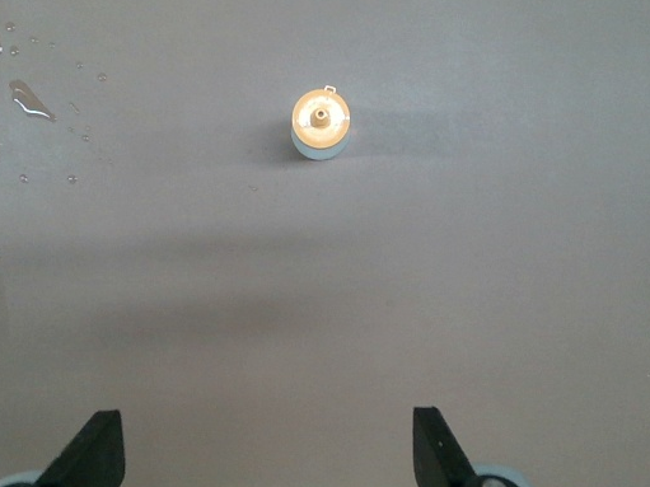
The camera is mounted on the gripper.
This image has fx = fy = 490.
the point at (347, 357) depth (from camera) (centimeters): 64.5
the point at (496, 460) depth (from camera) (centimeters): 67.0
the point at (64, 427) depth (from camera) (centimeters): 65.7
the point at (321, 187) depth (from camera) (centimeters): 61.0
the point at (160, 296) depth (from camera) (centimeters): 62.9
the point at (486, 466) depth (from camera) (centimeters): 66.8
